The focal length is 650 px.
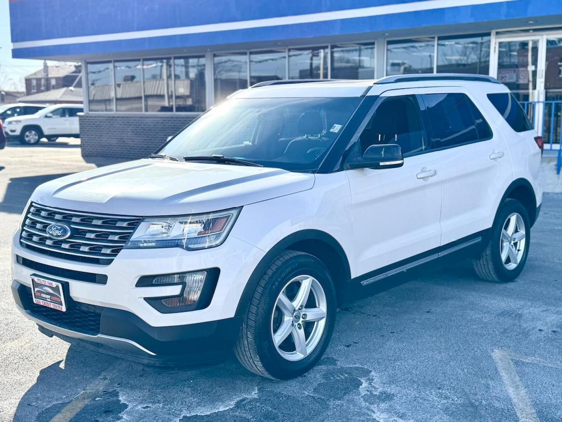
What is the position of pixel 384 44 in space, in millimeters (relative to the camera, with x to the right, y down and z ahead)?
(2429, -3925, 15344)

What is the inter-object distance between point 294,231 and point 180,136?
6.19 feet

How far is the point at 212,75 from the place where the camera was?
18359 millimetres

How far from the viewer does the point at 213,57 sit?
60.0ft

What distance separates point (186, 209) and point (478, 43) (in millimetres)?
12248

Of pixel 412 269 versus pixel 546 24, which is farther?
pixel 546 24

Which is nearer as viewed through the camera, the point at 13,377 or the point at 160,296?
the point at 160,296

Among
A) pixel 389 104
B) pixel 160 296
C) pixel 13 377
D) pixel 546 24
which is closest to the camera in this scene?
pixel 160 296

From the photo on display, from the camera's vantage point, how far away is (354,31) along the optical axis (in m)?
14.1

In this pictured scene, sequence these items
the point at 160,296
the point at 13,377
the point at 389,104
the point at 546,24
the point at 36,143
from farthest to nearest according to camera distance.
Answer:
the point at 36,143 > the point at 546,24 > the point at 389,104 > the point at 13,377 > the point at 160,296

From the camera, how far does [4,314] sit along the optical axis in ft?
17.4

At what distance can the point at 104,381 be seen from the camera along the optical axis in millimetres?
4078

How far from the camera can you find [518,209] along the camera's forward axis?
6242 millimetres

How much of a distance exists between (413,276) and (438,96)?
5.08ft

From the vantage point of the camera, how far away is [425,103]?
208 inches

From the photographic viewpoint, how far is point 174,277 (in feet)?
11.6

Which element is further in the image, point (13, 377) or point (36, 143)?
point (36, 143)

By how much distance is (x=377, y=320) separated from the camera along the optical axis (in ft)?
17.2

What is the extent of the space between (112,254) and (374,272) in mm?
1945

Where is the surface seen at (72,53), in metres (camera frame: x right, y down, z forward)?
(-5.98, -4.52, 18.72)

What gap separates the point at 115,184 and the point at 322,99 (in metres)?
1.75

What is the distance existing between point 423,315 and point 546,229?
4.35 meters

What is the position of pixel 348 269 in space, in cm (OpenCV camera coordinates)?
(46, 40, 443)
